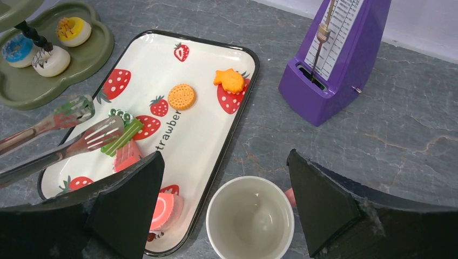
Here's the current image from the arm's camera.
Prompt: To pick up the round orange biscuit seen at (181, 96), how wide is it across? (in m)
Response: 0.051 m, roughly.

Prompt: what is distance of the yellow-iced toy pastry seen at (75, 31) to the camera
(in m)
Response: Depth: 0.473 m.

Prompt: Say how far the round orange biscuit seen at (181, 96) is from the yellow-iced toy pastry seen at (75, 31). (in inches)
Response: Somewhere around 11.3 in.

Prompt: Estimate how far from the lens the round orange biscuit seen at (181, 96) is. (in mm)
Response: The round orange biscuit seen at (181, 96) sits about 394 mm away.

